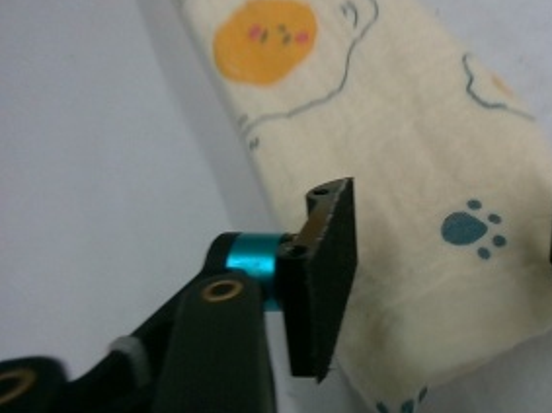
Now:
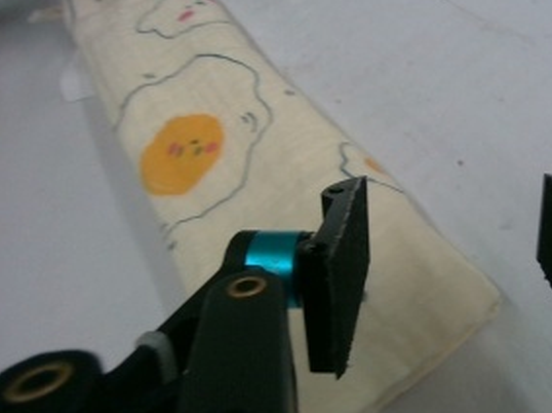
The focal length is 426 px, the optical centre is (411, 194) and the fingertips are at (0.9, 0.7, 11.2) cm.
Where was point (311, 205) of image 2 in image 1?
[433, 130]
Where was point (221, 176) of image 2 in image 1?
[315, 73]
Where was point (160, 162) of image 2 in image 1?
[239, 45]
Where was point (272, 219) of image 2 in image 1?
[382, 137]
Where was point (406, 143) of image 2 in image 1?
[520, 68]
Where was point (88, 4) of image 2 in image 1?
out of view
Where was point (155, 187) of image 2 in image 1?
[232, 73]
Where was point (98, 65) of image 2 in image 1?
out of view
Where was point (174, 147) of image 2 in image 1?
[256, 30]
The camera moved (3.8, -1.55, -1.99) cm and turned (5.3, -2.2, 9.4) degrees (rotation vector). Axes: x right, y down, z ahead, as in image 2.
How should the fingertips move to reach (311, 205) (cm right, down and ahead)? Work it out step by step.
Match in image 1: (433, 130)
Lens distortion: small
With the camera's turn undone = (433, 130) rotated by (-5.3, 2.2, -9.4) degrees = (442, 166)
Disparity in x = 442 - 311 = 131 px
Pixels from centre = 442 - 411 = 31 px
Depth = (focal length * move right - pixels from centre * move ahead) / disparity = (426 * 3.8 - 31 * (-1.99)) / 131 = (1618.8 - (-61.69)) / 131 = 1680.49 / 131 = 12.8 cm
Right of the camera = (x - centre x) * depth / focal length = (311 - 411) * 12.8 / 426 = -3.0 cm
Down from the camera = (y - centre y) * depth / focal length = (205 - 194) * 12.8 / 426 = 0.3 cm
Offset = (right, down, depth) - fingertips = (-3.0, 0.3, 12.8) - (0.9, 0.7, 11.2) = (-3.9, -0.4, 1.6) cm
If I closed now, would that point be between the fingertips? no
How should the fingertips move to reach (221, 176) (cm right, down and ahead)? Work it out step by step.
Match in image 1: (315, 73)
Lens distortion: small
With the camera's turn undone = (315, 73) rotated by (-5.3, 2.2, -9.4) degrees = (319, 131)
Disparity in x = 319 - 221 = 98 px
Pixels from centre = 319 - 411 = -92 px
Depth = (focal length * move right - pixels from centre * move ahead) / disparity = (426 * 3.8 - (-92) * (-1.99)) / 98 = (1618.8 - 183.08) / 98 = 1435.72 / 98 = 14.7 cm
Right of the camera = (x - centre x) * depth / focal length = (221 - 411) * 14.7 / 426 = -6.6 cm
Down from the camera = (y - centre y) * depth / focal length = (176 - 194) * 14.7 / 426 = -0.6 cm
Offset = (right, down, depth) - fingertips = (-6.6, -0.6, 14.7) - (0.9, 0.7, 11.2) = (-7.5, -1.3, 3.5) cm
If I closed now, would that point be between the fingertips? no
